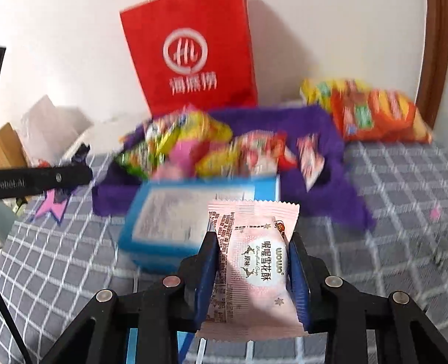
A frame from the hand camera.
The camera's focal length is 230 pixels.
Between the spot at pixel [354, 101] and the spot at pixel [424, 96], which is further from where the shot was taken?
a. the spot at pixel [424, 96] b. the spot at pixel [354, 101]
a.
Between the spot at pixel [179, 193] and the pink snack packet at [255, 262], which is further from where the shot was taken?
a. the spot at pixel [179, 193] b. the pink snack packet at [255, 262]
a.
Between the spot at pixel [347, 85] and the spot at pixel [119, 130], which is further from where the shot was taken?
a. the spot at pixel [119, 130] b. the spot at pixel [347, 85]
a.
At what distance from the camera does the spot at pixel [365, 285] appear?
a. 2.9in b. 4.4in c. 6.8in d. 1.9in
c.
